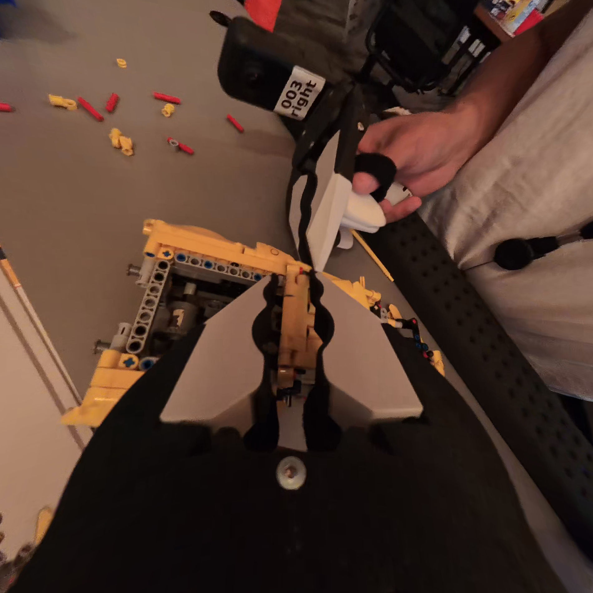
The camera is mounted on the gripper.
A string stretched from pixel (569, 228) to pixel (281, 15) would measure 2.958m.
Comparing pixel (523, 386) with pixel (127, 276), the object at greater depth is pixel (523, 386).
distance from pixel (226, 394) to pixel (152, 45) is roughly 0.406m
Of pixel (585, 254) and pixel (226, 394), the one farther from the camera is pixel (585, 254).
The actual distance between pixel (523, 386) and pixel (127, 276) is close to 0.392m.
